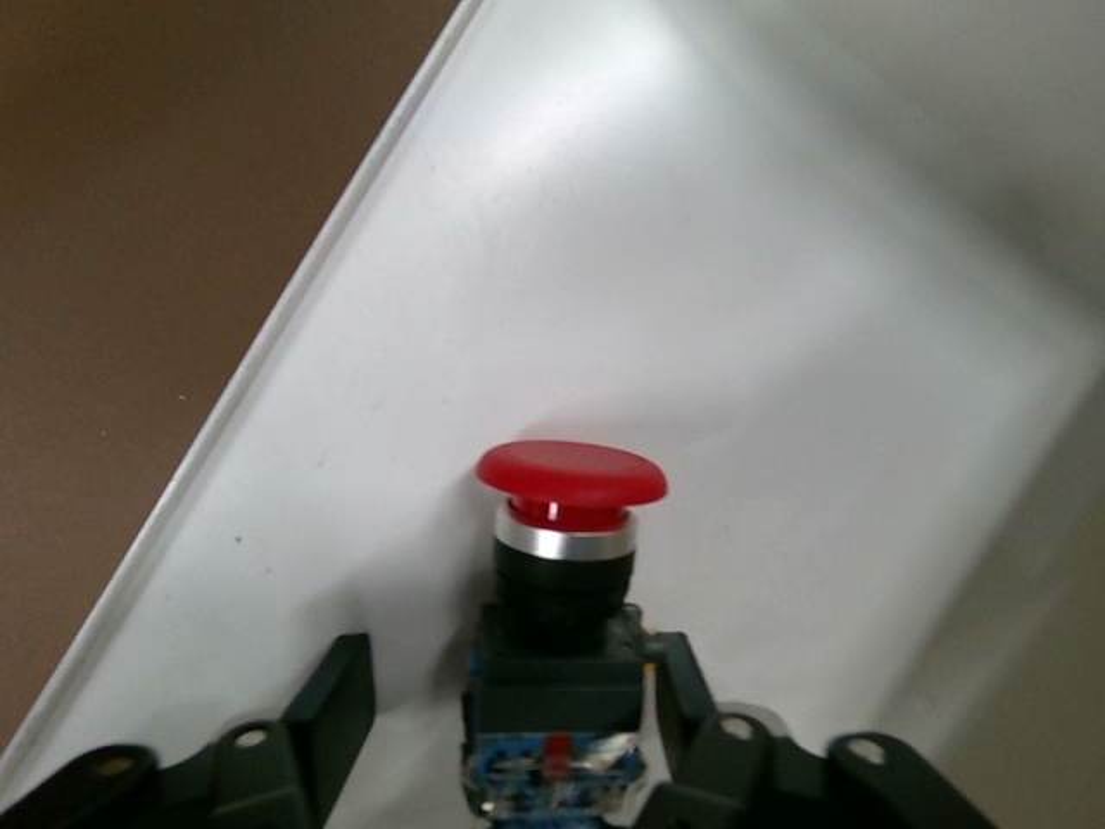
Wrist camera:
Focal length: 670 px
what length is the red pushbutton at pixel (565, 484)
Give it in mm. 35 millimetres
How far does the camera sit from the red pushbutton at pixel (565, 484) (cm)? 13.0 centimetres
